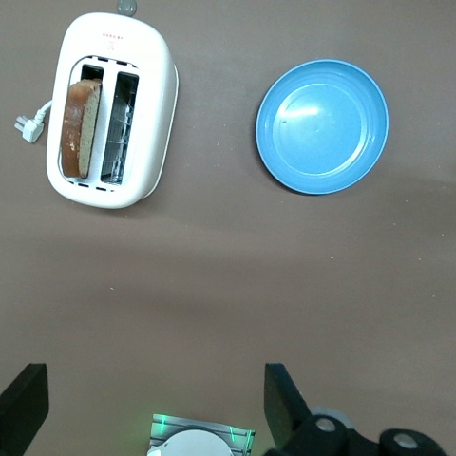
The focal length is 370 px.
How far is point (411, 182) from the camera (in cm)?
58.9
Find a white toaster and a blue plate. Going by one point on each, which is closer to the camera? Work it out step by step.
White toaster: pixel (153, 123), depth ≈ 43.0 cm
Blue plate: pixel (322, 125), depth ≈ 56.8 cm
Depths: 43.0 < 56.8
Closer: white toaster
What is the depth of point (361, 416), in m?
0.680
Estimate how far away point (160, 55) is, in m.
0.414
